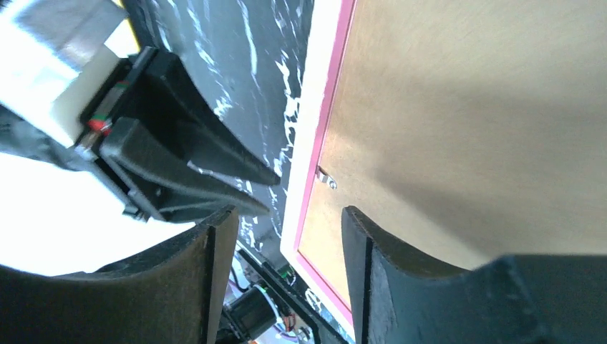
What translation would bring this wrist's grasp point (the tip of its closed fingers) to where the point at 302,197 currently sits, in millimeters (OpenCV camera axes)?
(7, -1, 80)

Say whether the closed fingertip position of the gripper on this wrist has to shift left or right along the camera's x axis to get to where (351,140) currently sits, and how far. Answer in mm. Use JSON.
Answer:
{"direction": "right", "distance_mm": 34}

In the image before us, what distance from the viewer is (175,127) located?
0.687 ft

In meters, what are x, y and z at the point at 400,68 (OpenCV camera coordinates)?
(0.041, -0.045, 0.131)

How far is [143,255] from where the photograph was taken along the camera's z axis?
86mm

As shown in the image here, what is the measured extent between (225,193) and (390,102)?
120mm

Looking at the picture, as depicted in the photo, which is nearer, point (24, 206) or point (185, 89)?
point (185, 89)

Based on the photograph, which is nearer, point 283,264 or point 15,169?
point 283,264

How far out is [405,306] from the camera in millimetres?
61

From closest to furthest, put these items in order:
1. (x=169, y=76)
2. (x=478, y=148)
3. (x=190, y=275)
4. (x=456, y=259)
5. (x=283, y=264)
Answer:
(x=190, y=275) < (x=478, y=148) < (x=456, y=259) < (x=169, y=76) < (x=283, y=264)

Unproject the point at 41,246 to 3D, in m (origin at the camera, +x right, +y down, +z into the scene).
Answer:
(-0.453, 0.122, 0.529)

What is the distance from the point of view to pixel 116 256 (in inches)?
24.36

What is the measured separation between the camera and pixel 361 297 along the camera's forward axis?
0.339ft

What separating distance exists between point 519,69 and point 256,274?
1.501ft

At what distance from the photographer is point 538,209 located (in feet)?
0.358

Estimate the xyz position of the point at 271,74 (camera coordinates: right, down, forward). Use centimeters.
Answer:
(-2.3, -7.1, 22.0)

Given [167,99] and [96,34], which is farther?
[167,99]

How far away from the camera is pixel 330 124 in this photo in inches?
7.06

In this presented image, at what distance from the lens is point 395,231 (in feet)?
0.574

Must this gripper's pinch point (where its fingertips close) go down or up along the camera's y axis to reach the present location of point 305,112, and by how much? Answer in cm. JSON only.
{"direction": "up", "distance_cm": 5.4}

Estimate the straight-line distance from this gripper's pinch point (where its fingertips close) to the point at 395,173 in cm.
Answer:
5.8

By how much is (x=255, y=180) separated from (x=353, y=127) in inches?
4.20

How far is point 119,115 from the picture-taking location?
16.3cm

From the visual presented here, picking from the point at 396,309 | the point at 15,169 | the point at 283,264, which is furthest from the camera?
the point at 15,169

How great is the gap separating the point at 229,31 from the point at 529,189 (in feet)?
0.731

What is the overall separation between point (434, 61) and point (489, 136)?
3.5cm

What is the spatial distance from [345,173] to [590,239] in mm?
115
